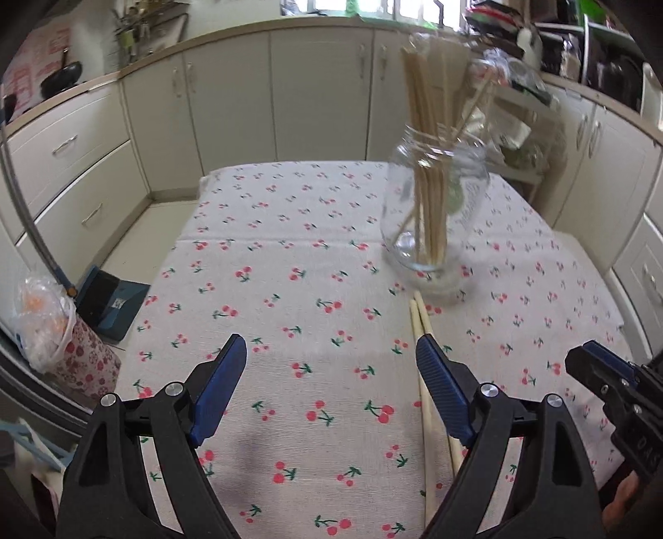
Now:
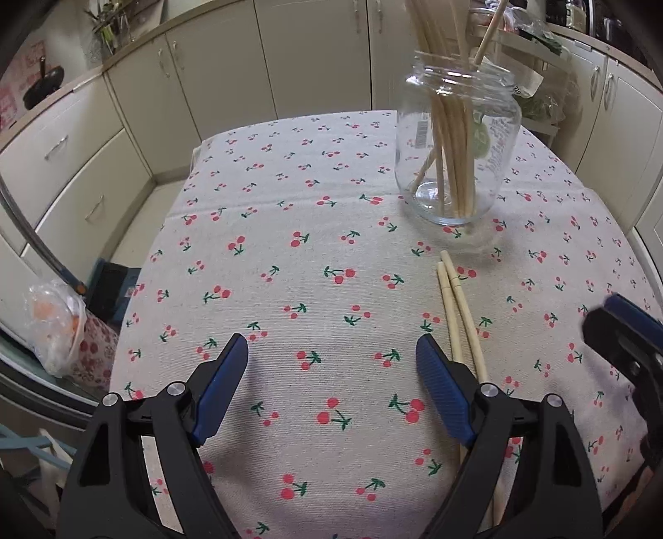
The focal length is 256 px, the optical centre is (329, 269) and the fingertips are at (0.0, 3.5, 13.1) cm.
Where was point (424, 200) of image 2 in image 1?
[403, 249]
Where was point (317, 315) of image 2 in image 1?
[310, 336]
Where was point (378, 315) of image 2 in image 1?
[358, 339]
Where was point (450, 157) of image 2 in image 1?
[427, 214]
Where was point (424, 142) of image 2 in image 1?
[408, 197]
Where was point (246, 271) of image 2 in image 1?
[251, 296]
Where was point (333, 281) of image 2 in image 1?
[323, 310]
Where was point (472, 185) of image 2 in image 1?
[444, 238]
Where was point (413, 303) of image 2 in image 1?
[387, 331]
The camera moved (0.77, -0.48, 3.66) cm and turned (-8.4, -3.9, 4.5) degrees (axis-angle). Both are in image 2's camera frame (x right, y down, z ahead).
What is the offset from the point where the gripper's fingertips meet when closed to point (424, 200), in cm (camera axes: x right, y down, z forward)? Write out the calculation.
Match in image 1: (403, 249)
Lens distortion: small
Without the rotation = (403, 249) rotated by (8.4, 3.9, -4.5) degrees = (421, 203)
Shift in x = 421 − 424 = -3 px, too small to triangulate
Estimated depth ≈ 17.5 cm
Right of the camera ≈ 7.0 cm
Down from the camera ≈ -5.1 cm
Offset = (right, down, depth) − fingertips = (7.0, -5.1, 17.5) − (0.0, 3.5, 13.1) = (7.0, -8.6, 4.4) cm
Between the fingers? no
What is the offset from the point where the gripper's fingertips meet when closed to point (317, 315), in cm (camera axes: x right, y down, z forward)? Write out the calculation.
Match in image 1: (310, 336)
Lens distortion: small
Without the rotation = (310, 336) rotated by (8.4, 3.9, -4.5) degrees = (331, 298)
Shift in y = 298 − 315 = -17 px
Pixels from centre = 298 − 269 = 29 px
Depth = (focal length × move down − pixels from centre × move ahead) ÷ shift = (256 × (-0.48) − 29 × 3.66) ÷ (-17) = (-122.88 − 106.14) ÷ (-17) = -229.02 ÷ (-17) = 13.5 cm
Right of the camera = (x − centre x) × depth ÷ focal length = (317 − 329) × 13.5 ÷ 256 = -0.6 cm
Down from the camera = (y − centre y) × depth ÷ focal length = (315 − 269) × 13.5 ÷ 256 = 2.4 cm
Offset = (right, down, depth) − fingertips = (-0.6, 2.4, 13.5) − (0.0, 3.5, 13.1) = (-0.6, -1.1, 0.4) cm
Between the fingers? maybe
